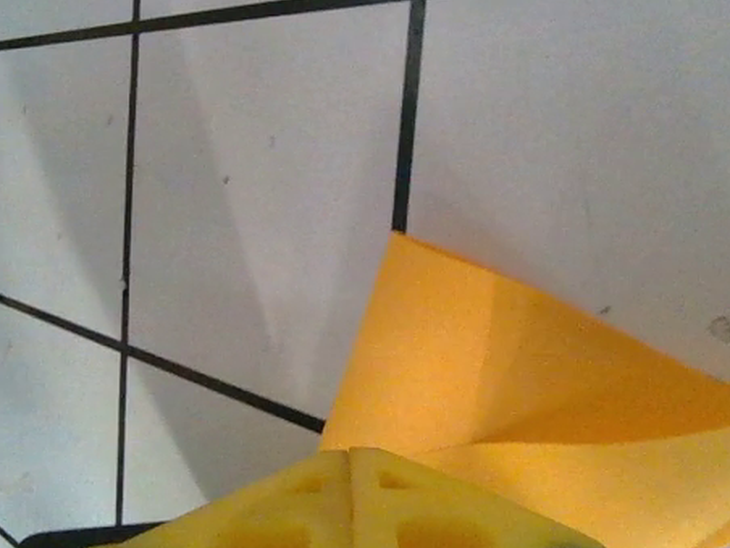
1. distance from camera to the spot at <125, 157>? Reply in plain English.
Roughly 19.4 centimeters from the viewpoint.
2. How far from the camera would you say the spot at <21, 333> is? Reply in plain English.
The depth is 24.3 centimeters.
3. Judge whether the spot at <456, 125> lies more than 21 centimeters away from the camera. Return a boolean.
False
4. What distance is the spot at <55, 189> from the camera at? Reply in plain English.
Its depth is about 22.0 centimeters.
